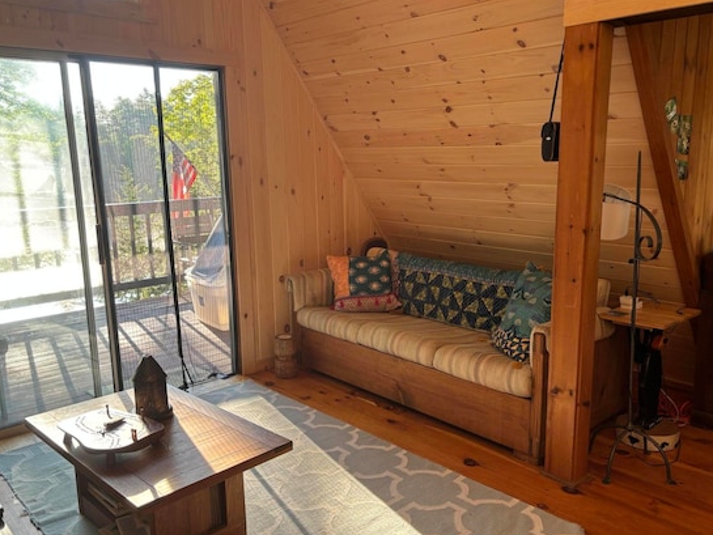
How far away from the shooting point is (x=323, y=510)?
8.71 feet

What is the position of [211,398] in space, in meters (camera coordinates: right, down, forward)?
(-0.89, 0.80, 3.90)

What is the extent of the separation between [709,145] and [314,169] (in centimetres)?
245

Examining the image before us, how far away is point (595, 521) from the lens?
2.50 meters

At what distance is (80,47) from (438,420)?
2.77 meters

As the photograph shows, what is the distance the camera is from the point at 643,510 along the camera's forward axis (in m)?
2.56

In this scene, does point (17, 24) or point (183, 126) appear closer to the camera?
point (17, 24)

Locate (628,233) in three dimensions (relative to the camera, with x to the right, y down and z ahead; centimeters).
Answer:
(143, -18, 326)

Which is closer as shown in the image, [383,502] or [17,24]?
[383,502]

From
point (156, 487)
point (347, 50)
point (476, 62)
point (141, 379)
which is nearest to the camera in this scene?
point (156, 487)

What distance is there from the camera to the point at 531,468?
9.61 feet

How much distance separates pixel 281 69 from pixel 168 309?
1709mm

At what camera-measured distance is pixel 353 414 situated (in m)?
3.64

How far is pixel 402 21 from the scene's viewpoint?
10.3ft

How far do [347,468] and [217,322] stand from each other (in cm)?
162

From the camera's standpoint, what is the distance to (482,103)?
3217 mm

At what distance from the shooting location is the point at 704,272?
10.6ft

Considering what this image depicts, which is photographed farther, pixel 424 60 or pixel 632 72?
pixel 424 60

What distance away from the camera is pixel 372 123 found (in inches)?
157

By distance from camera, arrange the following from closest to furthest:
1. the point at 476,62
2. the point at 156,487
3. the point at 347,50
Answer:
the point at 156,487, the point at 476,62, the point at 347,50

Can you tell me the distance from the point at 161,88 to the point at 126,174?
55 centimetres

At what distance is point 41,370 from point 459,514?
7.96 feet

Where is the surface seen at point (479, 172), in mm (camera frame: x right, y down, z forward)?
(712, -552, 3630)
